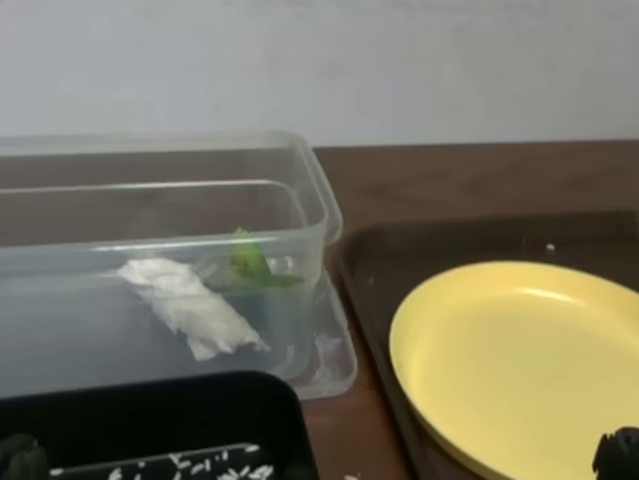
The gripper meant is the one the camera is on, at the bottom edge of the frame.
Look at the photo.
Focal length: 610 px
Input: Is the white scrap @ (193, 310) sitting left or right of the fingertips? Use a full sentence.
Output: To line up with the white scrap @ (193, 310), the gripper must shift left.
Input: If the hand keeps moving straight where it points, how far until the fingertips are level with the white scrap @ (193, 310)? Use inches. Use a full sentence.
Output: The approach-axis offset between the TCP and the white scrap @ (193, 310) is 7.0 inches.
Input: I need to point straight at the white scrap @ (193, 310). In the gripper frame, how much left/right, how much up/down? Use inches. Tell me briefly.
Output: It's 2.4 inches to the left and 3.3 inches down.
